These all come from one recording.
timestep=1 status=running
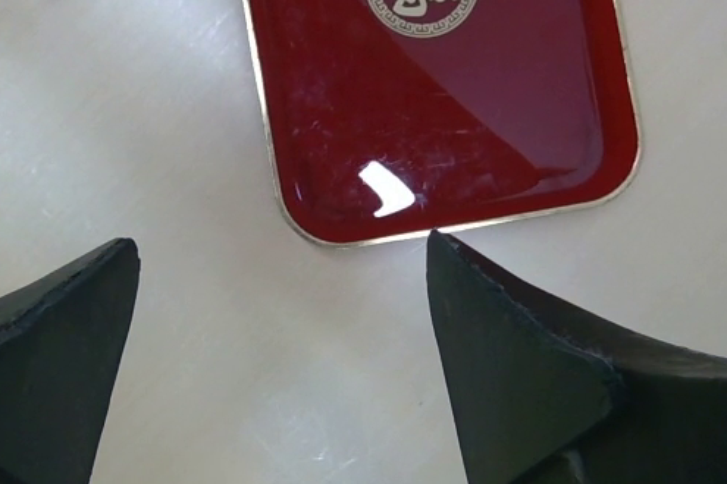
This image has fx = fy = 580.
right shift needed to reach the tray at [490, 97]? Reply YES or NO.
YES.
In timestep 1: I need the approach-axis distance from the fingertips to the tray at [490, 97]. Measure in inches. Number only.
4.9
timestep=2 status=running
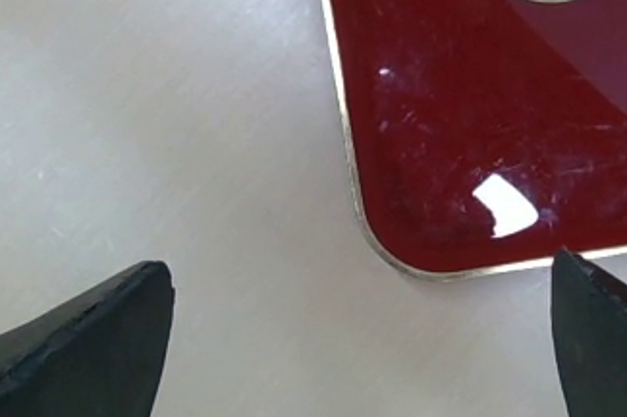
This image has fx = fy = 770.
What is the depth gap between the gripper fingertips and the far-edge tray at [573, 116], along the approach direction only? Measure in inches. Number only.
4.4
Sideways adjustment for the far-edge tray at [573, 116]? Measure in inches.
right by 2.9
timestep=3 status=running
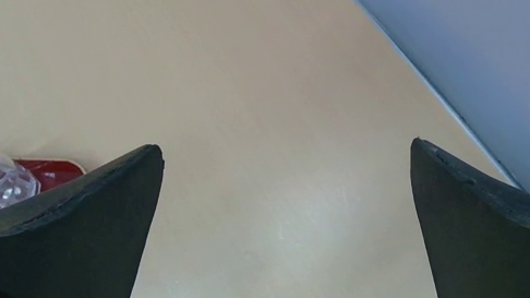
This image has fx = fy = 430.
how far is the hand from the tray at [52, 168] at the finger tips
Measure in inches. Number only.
12.0
